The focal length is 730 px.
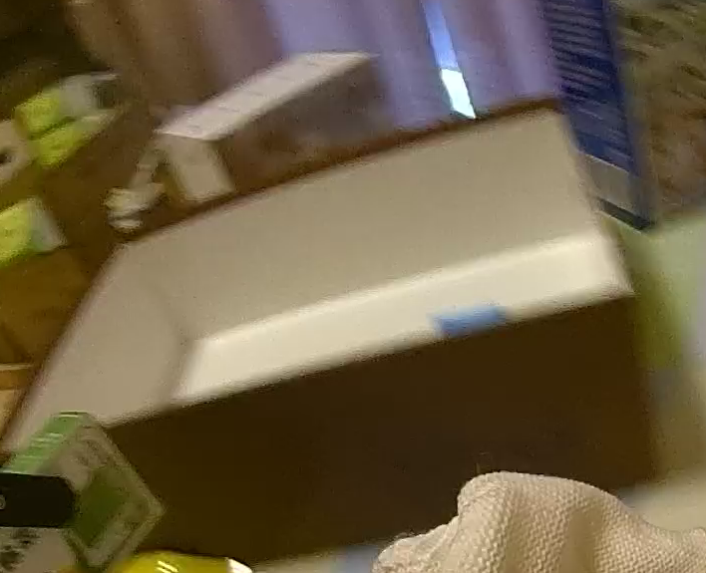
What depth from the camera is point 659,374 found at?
0.394m

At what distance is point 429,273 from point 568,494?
16.72 inches

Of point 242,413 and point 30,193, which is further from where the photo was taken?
point 30,193

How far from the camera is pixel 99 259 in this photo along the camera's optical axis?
4.250 feet

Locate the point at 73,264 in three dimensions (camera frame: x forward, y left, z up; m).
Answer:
(1.241, 0.488, 0.054)

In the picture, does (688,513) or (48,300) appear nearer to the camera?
(688,513)

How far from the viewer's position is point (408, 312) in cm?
53.3

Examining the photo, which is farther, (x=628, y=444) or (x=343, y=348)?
(x=343, y=348)

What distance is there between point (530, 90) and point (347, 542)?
1.352 m

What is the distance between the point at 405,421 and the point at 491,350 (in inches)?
2.08

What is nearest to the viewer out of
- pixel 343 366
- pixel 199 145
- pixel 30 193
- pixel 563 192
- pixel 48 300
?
pixel 343 366

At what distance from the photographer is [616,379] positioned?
296mm

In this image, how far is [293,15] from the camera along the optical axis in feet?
5.400

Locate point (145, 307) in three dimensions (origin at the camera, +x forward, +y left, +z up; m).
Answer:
(0.579, 0.166, -0.012)

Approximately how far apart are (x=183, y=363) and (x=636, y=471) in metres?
0.388

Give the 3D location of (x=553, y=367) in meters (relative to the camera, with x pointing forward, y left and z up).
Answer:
(0.295, -0.082, -0.032)

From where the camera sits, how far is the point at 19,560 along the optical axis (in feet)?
0.810

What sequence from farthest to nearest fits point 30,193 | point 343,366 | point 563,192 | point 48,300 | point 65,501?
point 48,300, point 30,193, point 563,192, point 343,366, point 65,501

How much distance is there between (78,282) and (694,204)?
105.1cm

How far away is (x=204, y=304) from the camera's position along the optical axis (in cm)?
59.4

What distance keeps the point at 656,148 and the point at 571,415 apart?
0.853 feet

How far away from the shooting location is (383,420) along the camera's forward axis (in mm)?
319

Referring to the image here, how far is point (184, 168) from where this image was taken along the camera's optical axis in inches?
28.39
